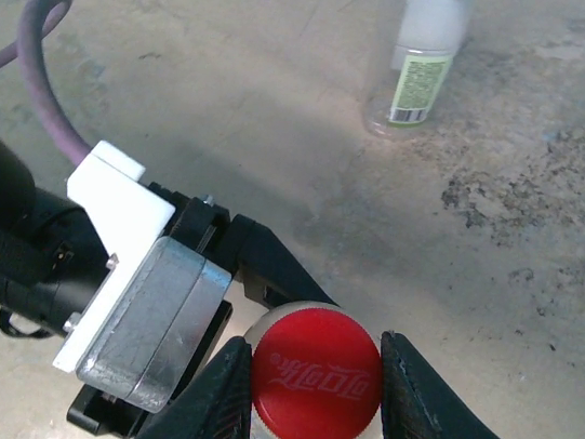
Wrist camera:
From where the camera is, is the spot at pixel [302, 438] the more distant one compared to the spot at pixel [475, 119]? no
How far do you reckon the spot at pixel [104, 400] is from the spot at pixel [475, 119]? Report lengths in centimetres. approx. 37.9 centimeters
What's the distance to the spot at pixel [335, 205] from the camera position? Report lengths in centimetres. approx. 37.2 centimeters
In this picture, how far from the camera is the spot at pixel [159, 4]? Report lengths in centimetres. approx. 46.3 centimeters
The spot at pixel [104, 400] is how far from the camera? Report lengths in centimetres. approx. 15.4 centimeters
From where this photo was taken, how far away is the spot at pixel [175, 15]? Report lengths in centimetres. approx. 45.7 centimeters
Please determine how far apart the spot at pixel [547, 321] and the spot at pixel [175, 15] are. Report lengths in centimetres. approx. 46.5 centimeters
